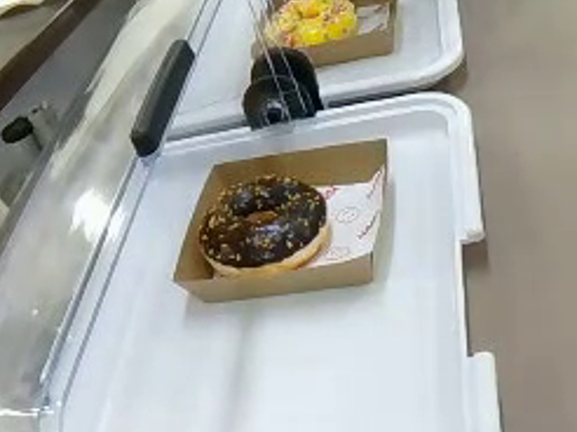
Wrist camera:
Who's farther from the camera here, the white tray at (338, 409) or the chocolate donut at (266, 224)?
chocolate donut
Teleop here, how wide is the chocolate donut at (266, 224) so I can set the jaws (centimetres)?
9.1
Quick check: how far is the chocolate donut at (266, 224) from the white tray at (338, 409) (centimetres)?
15.8
